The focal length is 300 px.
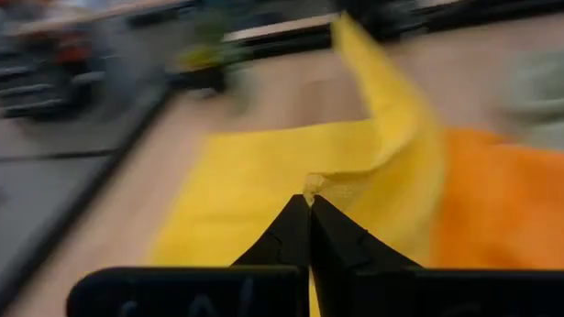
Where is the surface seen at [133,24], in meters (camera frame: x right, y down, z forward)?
(-1.826, -1.652, 3.651)

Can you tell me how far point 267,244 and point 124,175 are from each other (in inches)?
15.77

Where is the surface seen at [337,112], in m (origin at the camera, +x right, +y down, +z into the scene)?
(0.074, -0.062, 0.399)

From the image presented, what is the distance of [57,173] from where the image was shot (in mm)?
2177

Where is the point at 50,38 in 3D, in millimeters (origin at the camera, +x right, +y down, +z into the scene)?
(-2029, -1051, 2608)

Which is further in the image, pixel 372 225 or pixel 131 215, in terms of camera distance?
pixel 131 215

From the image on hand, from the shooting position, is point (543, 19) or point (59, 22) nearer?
point (543, 19)

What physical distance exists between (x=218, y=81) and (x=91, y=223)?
10.83 inches

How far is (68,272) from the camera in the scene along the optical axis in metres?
0.30

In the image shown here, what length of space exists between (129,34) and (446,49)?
13.257 feet

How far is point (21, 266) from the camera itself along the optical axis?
11.84 inches

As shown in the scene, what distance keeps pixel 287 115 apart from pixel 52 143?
295.1cm

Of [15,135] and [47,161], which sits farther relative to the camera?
[15,135]

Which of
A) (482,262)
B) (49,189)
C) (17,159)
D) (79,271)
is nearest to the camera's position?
(482,262)

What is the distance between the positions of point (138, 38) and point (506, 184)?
4167 mm

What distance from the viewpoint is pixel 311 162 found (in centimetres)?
33.6

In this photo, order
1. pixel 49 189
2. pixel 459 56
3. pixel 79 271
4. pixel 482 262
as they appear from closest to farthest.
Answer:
pixel 482 262 < pixel 79 271 < pixel 459 56 < pixel 49 189

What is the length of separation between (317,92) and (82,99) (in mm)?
3178

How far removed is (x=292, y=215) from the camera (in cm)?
8.5

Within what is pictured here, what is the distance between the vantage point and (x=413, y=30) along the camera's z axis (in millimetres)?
505

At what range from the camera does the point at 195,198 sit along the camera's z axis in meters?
0.34

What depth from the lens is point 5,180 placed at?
2273mm

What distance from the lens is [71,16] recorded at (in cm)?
205.4
